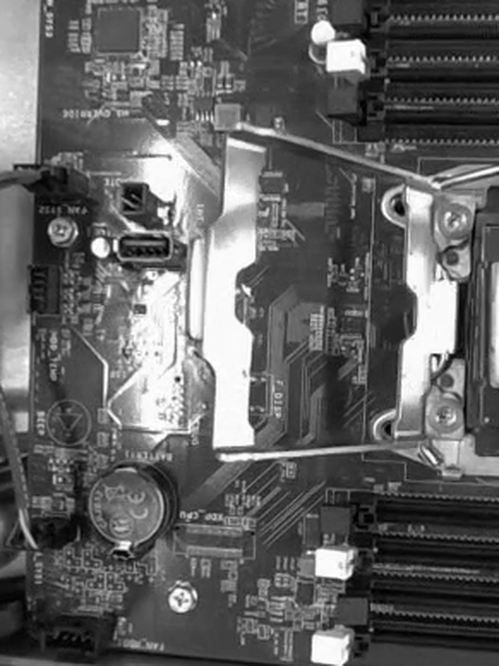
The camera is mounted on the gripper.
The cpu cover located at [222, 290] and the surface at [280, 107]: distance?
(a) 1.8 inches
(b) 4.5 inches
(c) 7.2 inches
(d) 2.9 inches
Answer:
(d)
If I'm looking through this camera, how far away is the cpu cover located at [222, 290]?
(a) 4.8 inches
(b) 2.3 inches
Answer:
(a)
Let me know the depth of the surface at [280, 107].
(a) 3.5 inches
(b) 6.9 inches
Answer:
(b)
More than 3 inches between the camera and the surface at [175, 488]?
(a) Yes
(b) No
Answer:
(a)
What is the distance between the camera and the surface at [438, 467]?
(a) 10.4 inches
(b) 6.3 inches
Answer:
(b)
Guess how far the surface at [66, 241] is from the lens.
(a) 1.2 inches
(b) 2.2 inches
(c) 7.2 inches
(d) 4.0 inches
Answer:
(c)
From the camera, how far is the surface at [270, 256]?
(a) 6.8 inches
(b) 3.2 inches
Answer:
(a)
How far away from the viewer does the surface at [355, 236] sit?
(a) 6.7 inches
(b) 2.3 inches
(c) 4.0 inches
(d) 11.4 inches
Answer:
(a)
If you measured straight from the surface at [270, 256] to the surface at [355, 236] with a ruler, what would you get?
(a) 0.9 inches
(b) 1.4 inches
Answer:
(a)
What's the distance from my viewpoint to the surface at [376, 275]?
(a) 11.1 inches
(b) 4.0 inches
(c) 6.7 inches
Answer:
(c)
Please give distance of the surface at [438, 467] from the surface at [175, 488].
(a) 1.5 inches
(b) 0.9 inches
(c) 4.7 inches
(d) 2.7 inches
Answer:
(d)
